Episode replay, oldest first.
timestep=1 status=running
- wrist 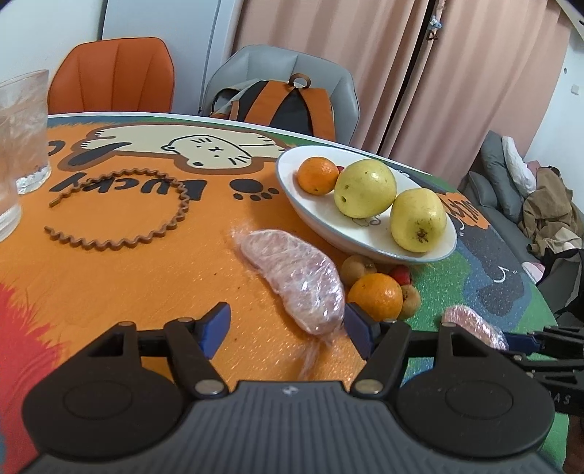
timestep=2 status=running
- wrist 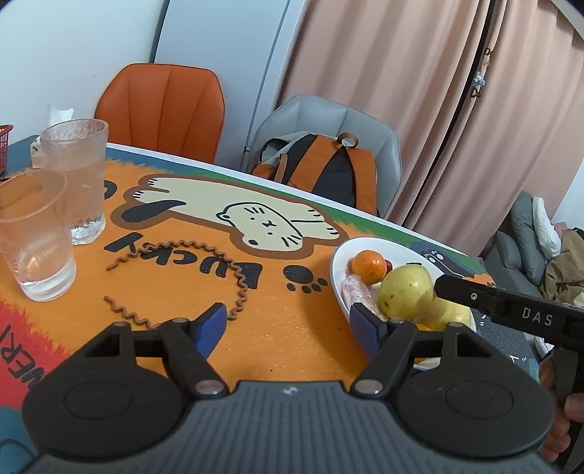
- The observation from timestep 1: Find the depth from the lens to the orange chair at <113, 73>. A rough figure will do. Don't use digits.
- Six hundred seventy-two millimetres
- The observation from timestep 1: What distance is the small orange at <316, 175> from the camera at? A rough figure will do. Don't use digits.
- Two hundred sixty-nine millimetres
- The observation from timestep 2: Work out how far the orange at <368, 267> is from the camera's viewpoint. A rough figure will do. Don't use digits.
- Three hundred four millimetres
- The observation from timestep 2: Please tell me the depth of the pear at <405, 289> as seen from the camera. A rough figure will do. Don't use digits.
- Two hundred fifty-seven millimetres
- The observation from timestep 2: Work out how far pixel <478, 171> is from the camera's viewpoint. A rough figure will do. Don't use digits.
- One thousand three hundred ninety-eight millimetres
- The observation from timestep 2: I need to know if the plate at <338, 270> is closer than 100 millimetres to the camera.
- No
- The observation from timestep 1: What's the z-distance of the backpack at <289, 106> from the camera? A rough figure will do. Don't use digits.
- Six hundred seventy-six millimetres
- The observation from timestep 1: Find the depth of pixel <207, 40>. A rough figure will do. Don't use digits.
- Seven hundred sixty-seven millimetres
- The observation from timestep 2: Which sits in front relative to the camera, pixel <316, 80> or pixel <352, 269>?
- Pixel <352, 269>
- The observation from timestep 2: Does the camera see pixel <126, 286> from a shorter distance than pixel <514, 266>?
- Yes
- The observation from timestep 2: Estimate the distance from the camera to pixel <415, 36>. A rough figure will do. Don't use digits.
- One thousand thirty-three millimetres
